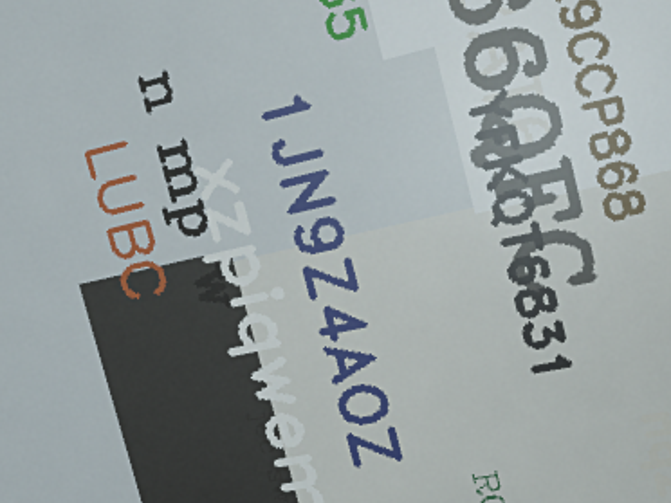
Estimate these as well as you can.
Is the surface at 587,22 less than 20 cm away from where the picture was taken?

yes

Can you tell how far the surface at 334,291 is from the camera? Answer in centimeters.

15.8 cm

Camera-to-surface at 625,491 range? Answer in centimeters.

15.3 cm

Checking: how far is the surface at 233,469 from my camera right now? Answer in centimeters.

16.9 cm

